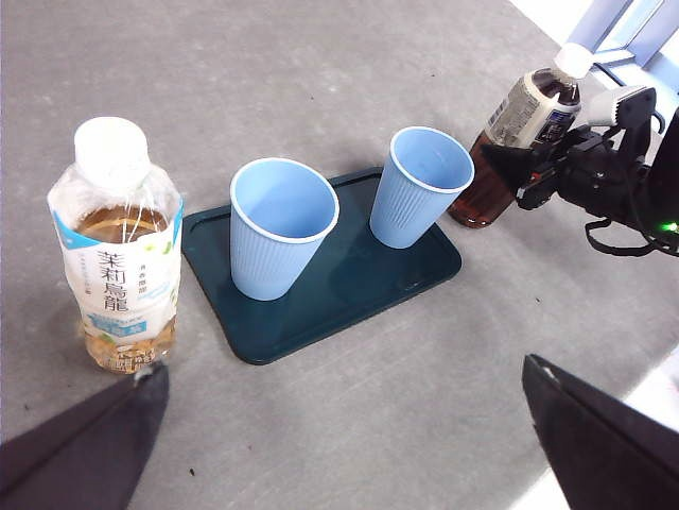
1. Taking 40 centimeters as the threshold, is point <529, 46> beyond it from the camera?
yes
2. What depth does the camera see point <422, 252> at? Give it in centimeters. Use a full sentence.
The camera sees point <422, 252> at a depth of 52.8 centimeters.
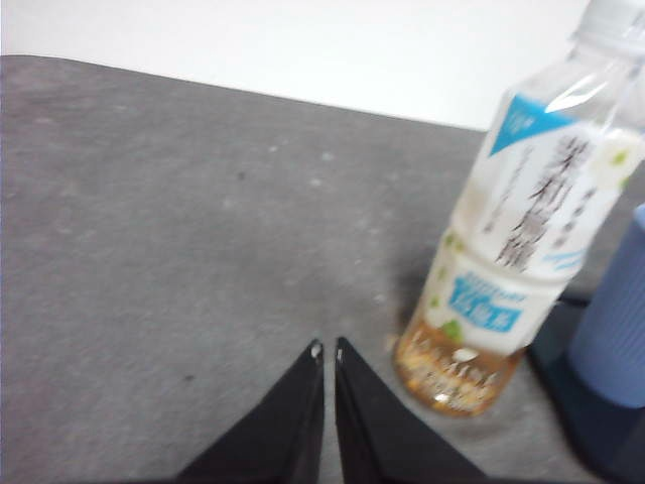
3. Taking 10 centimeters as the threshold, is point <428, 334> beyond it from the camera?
yes
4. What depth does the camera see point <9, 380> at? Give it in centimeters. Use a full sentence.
The camera sees point <9, 380> at a depth of 23.0 centimeters.
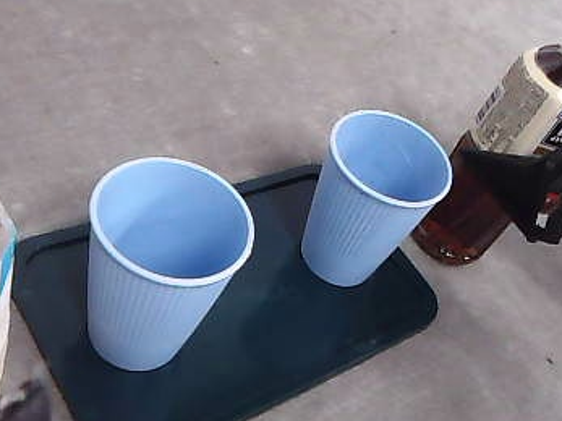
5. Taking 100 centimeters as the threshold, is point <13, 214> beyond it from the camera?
no
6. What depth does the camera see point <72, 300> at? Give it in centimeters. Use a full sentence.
The camera sees point <72, 300> at a depth of 45.4 centimeters.
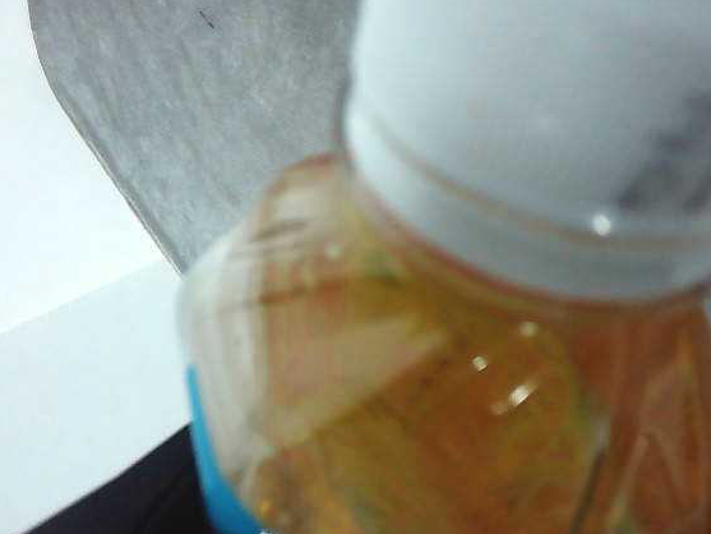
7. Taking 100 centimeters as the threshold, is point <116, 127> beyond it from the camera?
no
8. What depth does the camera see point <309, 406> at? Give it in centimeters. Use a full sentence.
The camera sees point <309, 406> at a depth of 11.4 centimeters.
